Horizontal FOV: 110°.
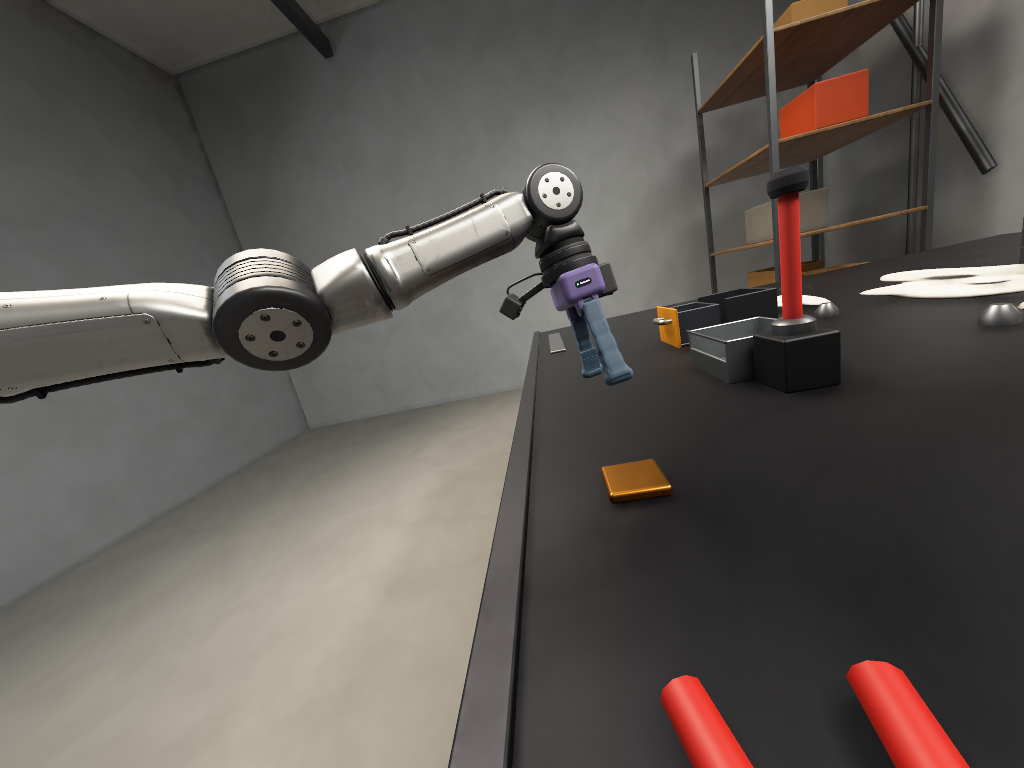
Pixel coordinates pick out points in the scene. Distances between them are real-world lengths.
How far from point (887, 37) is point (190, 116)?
655.4cm

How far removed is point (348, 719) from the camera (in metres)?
1.085

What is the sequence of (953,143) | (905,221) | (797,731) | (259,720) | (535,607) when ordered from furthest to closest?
(905,221), (953,143), (259,720), (535,607), (797,731)

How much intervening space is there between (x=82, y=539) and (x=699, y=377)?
395.6 cm

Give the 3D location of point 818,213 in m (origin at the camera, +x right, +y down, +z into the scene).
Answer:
(2.359, -1.312, 2.783)

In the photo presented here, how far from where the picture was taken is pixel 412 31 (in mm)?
3622

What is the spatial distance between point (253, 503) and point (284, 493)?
0.223 meters

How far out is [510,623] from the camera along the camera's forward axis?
0.911ft

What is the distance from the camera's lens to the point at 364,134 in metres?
3.893

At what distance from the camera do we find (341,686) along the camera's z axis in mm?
1192

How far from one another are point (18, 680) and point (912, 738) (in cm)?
289.0

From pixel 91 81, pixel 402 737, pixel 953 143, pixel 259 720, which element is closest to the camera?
pixel 402 737

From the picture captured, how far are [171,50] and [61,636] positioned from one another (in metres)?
5.041

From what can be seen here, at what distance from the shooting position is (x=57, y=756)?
1.175 meters

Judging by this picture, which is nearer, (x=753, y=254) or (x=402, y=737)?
(x=402, y=737)

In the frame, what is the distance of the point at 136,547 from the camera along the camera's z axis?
2.533m

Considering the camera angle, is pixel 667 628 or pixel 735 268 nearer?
pixel 667 628

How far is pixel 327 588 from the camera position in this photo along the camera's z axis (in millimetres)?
1675

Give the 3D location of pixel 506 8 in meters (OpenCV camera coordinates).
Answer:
(-0.053, -3.647, 3.512)

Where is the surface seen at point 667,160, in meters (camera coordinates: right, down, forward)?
(1.601, -2.302, 3.724)

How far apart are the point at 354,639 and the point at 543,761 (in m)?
1.514

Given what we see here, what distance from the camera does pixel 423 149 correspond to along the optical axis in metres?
3.883

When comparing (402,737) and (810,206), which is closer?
(402,737)
